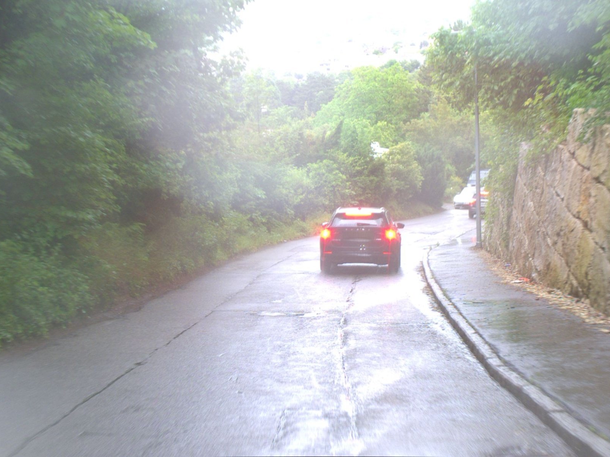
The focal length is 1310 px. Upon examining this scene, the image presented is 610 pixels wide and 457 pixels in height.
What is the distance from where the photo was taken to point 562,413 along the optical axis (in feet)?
29.3

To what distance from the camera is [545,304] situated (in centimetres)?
1714

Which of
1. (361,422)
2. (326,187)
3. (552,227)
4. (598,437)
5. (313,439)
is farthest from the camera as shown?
(326,187)

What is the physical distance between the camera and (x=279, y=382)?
38.0ft

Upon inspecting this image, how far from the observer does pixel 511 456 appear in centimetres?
812

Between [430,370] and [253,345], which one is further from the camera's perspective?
[253,345]

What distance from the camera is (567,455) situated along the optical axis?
8.20 m

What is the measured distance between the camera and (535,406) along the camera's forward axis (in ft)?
32.8

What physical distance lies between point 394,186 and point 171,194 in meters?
37.2

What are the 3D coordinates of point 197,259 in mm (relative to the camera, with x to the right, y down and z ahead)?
(-2246, 649, 27331)

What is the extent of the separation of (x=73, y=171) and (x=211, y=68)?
10659mm

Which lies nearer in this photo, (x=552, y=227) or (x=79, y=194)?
(x=79, y=194)

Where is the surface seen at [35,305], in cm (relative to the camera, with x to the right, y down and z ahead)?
(-298, 85, 1447)

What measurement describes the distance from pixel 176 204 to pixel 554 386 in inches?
725

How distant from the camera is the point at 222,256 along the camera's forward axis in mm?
32110

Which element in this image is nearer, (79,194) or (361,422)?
(361,422)

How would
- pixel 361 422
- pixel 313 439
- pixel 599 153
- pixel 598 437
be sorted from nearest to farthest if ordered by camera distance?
pixel 598 437 < pixel 313 439 < pixel 361 422 < pixel 599 153

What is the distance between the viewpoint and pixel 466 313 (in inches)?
671

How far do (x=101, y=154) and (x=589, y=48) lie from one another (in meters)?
10.2

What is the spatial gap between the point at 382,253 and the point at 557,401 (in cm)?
1835

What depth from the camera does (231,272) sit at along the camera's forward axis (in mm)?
29089

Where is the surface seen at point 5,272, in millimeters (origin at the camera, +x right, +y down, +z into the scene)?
(-3117, 450, 13636)

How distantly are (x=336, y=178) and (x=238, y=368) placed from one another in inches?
1743
